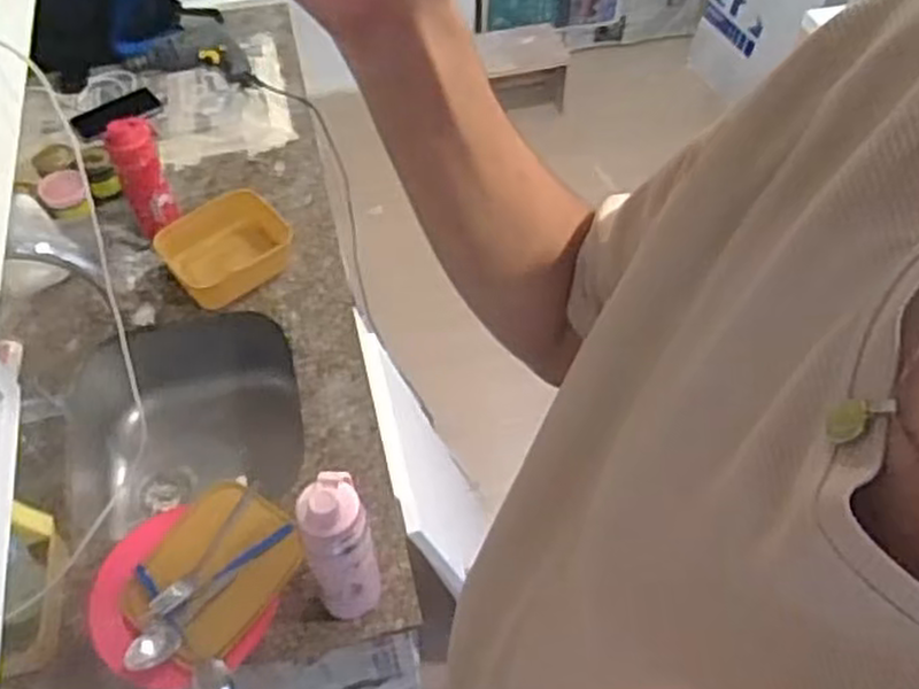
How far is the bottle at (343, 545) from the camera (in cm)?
97.7
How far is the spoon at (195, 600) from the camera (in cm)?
95.6
